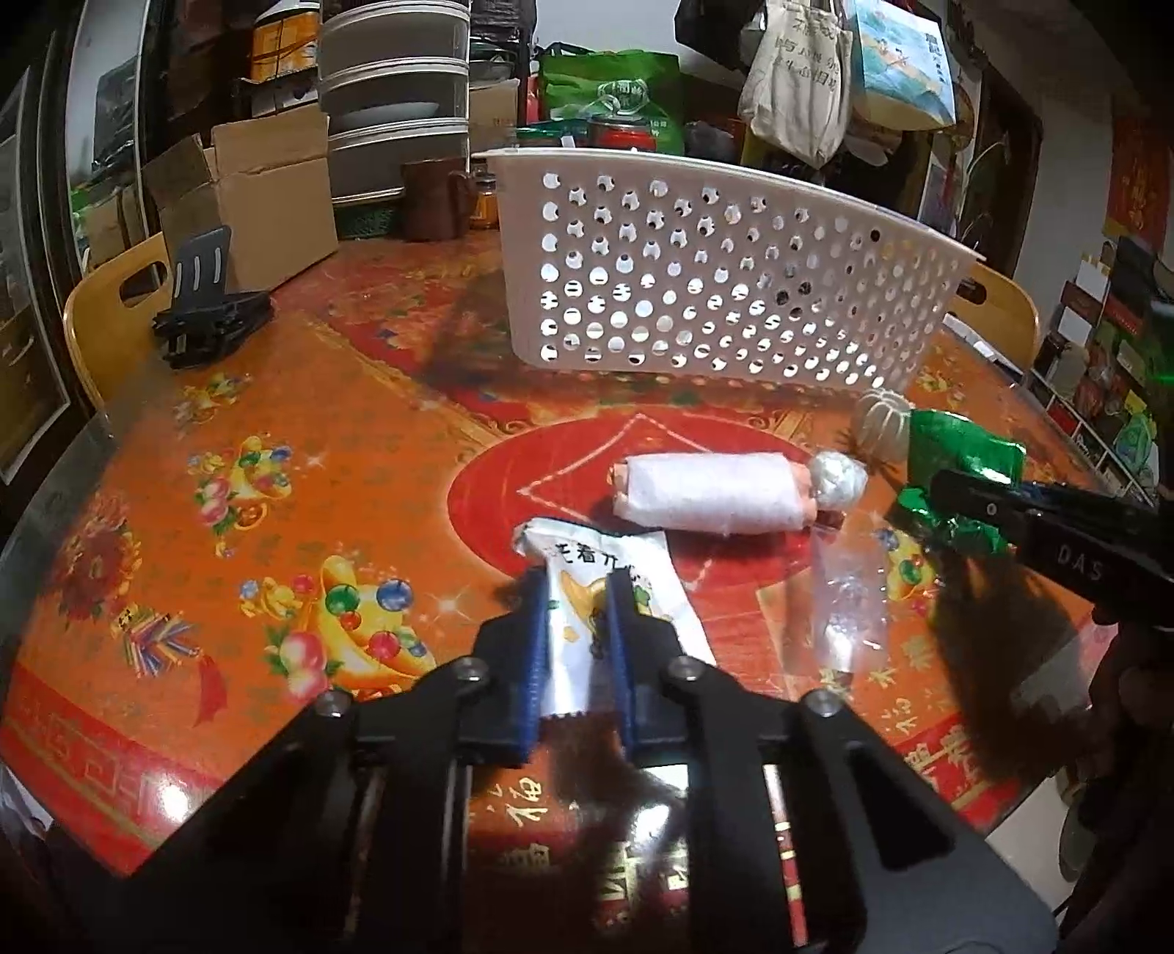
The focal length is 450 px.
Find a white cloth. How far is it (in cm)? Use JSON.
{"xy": [723, 494], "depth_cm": 15.0}
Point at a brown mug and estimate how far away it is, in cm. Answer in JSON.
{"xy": [438, 187], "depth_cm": 46.4}
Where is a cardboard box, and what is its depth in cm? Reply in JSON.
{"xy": [263, 180], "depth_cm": 31.3}
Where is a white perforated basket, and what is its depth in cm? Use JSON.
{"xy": [637, 260], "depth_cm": 19.0}
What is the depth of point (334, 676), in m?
0.12
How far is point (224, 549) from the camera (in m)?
0.15
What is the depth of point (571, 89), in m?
0.87
